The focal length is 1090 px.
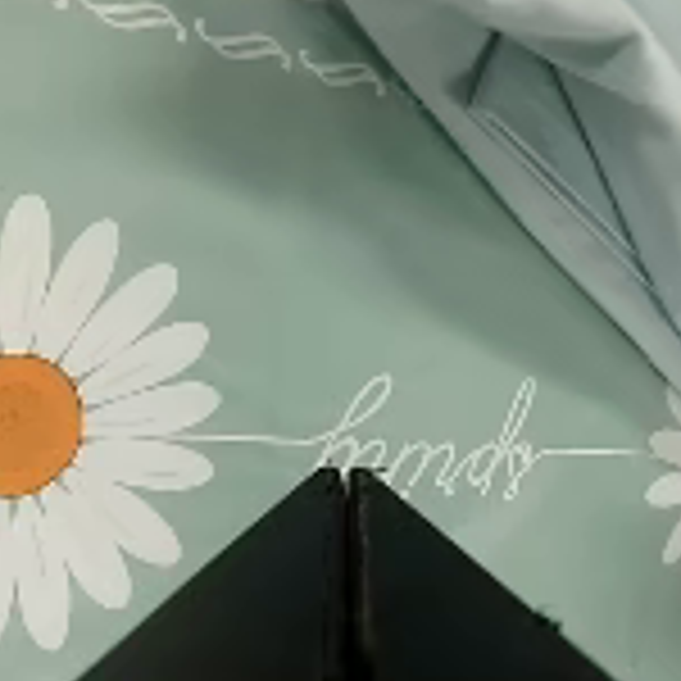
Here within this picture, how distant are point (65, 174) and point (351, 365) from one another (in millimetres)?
107

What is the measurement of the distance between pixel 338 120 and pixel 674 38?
0.162 meters

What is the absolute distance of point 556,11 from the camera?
0.287m

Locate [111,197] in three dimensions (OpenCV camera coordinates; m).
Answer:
(-0.062, -0.039, 0.297)

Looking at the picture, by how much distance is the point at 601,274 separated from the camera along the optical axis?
0.404m

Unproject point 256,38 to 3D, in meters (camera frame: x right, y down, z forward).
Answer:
(-0.024, -0.088, 0.319)

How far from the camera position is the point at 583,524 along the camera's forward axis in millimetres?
406

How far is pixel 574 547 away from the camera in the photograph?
404 millimetres

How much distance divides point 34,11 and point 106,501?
131 millimetres

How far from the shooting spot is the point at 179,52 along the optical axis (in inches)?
12.03

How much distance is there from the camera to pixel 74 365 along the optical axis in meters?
0.294

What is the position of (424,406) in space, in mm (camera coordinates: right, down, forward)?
(28, 22, 361)

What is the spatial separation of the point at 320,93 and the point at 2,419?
0.135 m

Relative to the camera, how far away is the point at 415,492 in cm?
36.0

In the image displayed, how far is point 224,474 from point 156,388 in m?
0.034

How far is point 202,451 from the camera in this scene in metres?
0.316

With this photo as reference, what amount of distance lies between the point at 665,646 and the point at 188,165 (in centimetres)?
27.7

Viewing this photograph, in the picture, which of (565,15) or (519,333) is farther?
(519,333)

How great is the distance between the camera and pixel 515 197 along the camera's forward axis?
1.242 ft

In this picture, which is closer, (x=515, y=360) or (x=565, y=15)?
(x=565, y=15)
